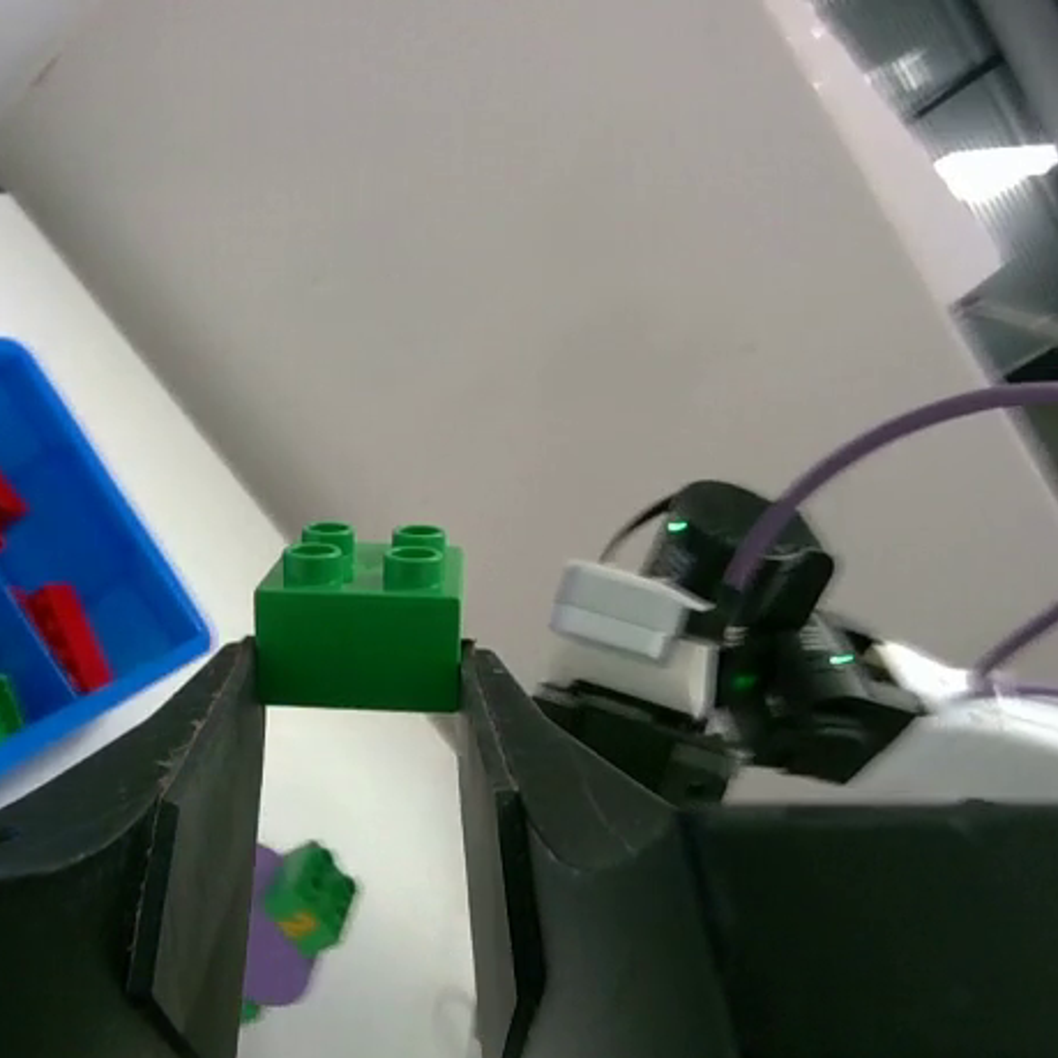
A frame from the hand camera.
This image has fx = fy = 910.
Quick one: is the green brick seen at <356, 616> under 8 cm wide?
yep

